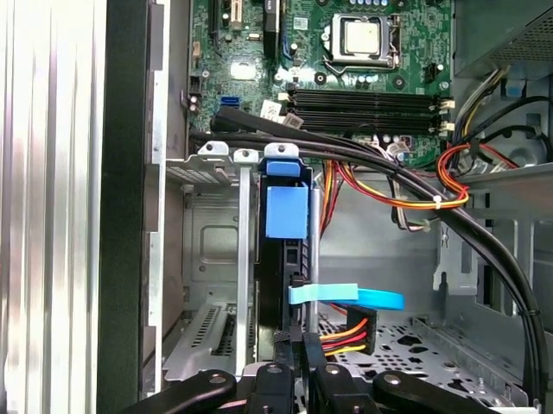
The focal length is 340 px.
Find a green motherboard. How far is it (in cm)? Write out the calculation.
Position in the image: (233, 69)
Edges: (192, 65), (449, 65)
Size in the image = 449 - 192 = 257 px
True size ~ 24.3 cm
Depth = focal length * true size / size in the image = 340 * 24.3 / 257 = 32.1 cm
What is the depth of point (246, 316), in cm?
17.5
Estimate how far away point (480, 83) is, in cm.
33.0
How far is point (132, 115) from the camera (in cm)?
15.3
